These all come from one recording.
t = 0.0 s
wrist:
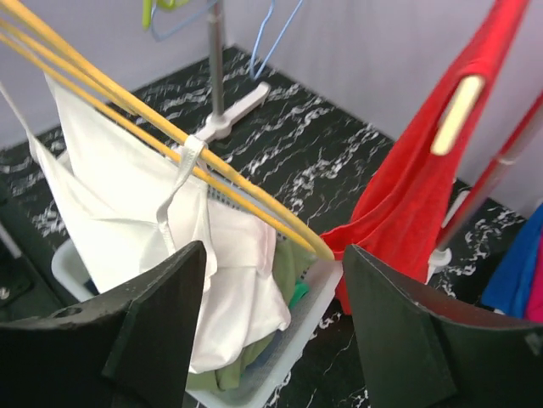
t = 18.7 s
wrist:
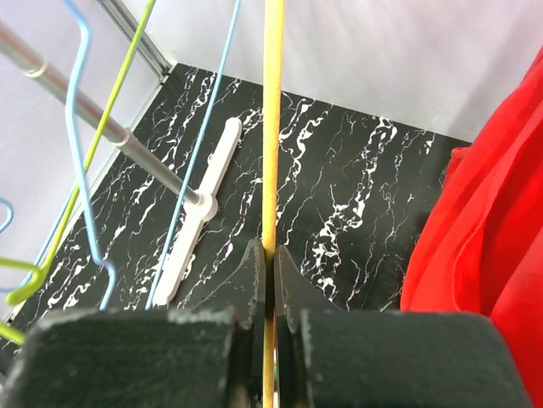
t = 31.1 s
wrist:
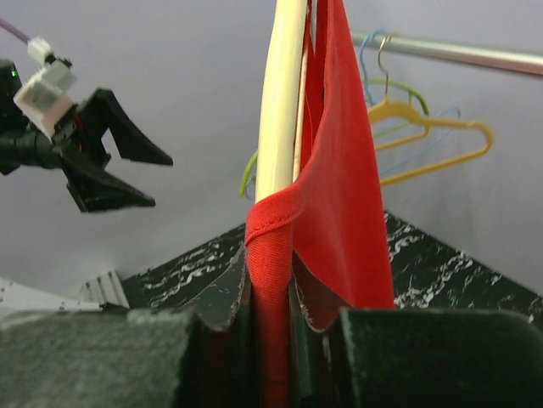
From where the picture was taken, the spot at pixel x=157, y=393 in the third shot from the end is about 91 millimeters away.
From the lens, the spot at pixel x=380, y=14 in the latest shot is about 742 millimeters away.
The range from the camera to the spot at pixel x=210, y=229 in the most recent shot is 1027 millimeters.
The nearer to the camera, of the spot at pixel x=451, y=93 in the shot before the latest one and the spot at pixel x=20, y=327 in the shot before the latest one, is the spot at pixel x=451, y=93 in the shot before the latest one.
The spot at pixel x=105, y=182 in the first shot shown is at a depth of 309 millimeters.
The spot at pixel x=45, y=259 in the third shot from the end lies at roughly 562 millimeters from the camera.
